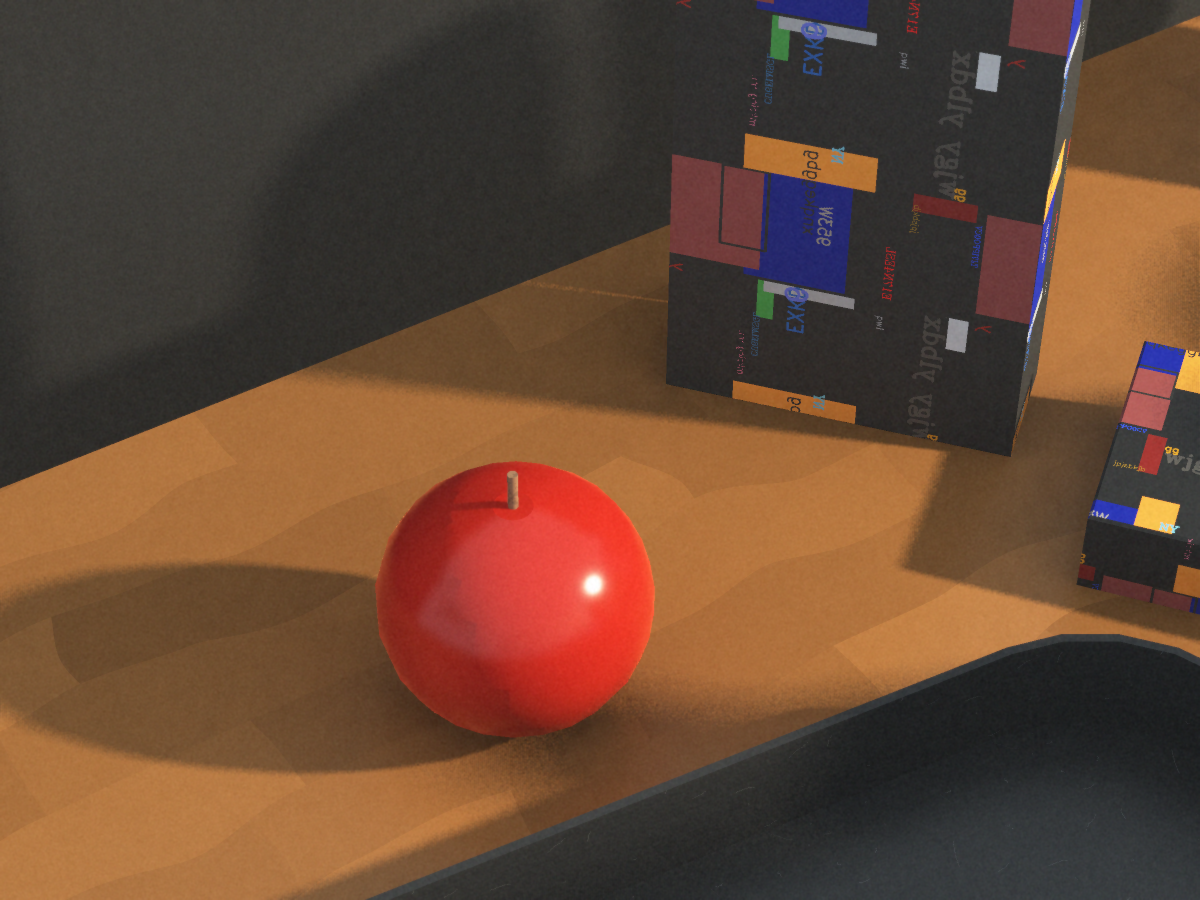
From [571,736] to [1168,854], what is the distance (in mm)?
146

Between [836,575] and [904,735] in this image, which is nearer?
[904,735]

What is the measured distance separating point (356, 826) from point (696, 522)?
134 millimetres

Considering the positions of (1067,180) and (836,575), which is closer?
(836,575)

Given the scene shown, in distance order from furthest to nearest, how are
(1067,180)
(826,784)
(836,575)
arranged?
(1067,180), (836,575), (826,784)

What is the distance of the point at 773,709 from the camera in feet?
2.324

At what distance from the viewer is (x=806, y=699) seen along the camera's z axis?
711 mm

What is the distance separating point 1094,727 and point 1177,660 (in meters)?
0.032

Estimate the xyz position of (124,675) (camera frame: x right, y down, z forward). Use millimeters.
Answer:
(-119, 57, 716)

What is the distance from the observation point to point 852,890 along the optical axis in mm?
663

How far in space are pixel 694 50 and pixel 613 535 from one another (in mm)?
130

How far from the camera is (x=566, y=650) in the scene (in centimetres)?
66.3

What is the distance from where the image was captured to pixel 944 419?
77.4 cm

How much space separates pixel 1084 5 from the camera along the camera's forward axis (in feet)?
2.304

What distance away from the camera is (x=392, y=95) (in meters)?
0.984

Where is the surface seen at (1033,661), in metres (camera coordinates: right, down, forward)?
(0.104, 0.051, 0.683)

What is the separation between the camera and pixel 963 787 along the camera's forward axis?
68.6cm

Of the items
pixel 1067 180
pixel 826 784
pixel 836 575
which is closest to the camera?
pixel 826 784

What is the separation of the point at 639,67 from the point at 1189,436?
0.355 m

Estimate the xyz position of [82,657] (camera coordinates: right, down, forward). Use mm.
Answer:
(-131, 52, 720)

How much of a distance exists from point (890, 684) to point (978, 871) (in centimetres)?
6.4

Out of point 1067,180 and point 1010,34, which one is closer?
point 1010,34

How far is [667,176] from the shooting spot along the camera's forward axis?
1.085 m
